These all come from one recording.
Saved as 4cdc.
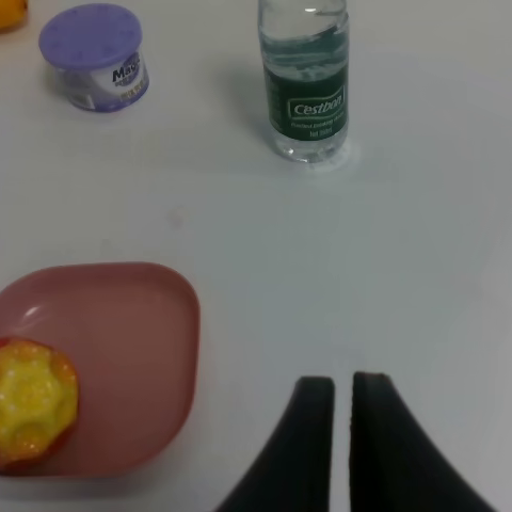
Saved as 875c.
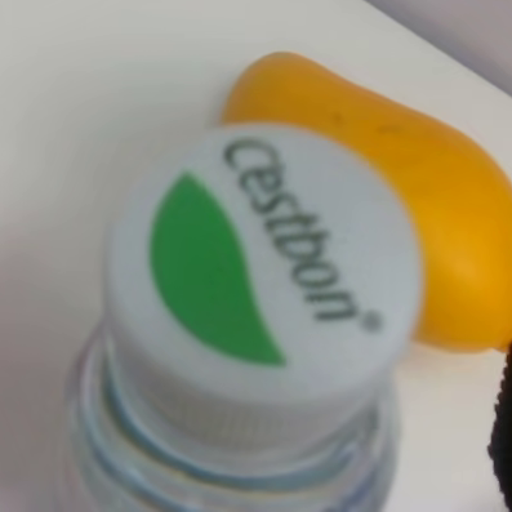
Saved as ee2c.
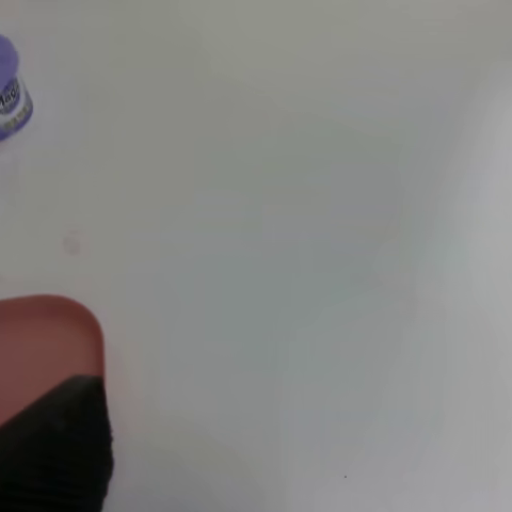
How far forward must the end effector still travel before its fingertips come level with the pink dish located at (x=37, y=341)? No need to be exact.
10 in along the approach axis.
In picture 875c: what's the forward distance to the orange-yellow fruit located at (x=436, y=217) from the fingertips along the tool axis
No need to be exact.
Estimated 4 in.
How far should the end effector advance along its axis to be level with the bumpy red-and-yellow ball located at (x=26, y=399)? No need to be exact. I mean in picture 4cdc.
Looks like 7 in.
